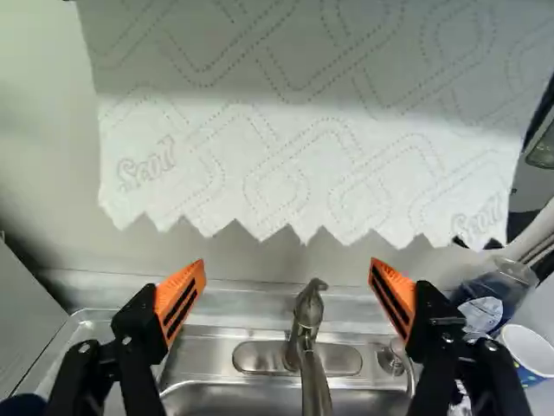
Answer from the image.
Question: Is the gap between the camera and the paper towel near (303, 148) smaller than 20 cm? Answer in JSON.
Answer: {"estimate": true}

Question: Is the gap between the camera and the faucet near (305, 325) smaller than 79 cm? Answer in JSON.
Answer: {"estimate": true}

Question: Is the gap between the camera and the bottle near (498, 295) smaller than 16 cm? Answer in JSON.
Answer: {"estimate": false}

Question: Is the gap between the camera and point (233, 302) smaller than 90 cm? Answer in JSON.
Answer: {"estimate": true}

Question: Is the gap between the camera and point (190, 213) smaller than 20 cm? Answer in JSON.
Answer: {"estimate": true}

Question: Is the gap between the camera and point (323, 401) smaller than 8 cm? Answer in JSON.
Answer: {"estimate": false}

